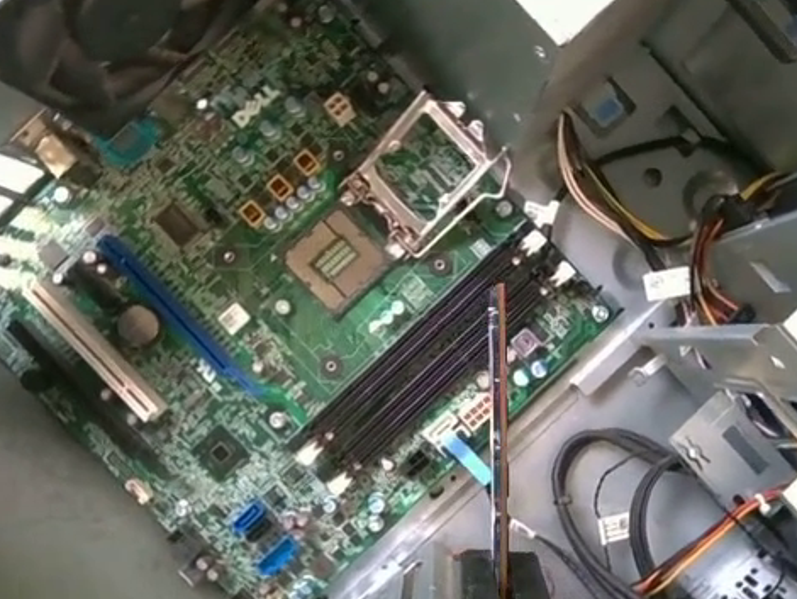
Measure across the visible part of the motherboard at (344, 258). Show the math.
Real span: about 24.6 cm
Opposite edges: (108, 466), (481, 140)
Apparent span = sqrt((481 - 108)^2 + (466 - 140)^2) = 495 px
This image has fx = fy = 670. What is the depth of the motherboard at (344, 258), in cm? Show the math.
Distance = focal length * real span / apparent span = 670 * 24.6 / 495 = 33.3 cm
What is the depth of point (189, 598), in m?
0.32
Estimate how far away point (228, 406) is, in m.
0.34
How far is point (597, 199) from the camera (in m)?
0.34
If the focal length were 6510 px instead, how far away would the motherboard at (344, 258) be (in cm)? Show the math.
Distance = focal length * real span / apparent span = 6510 * 24.6 / 495 = 323.5 cm
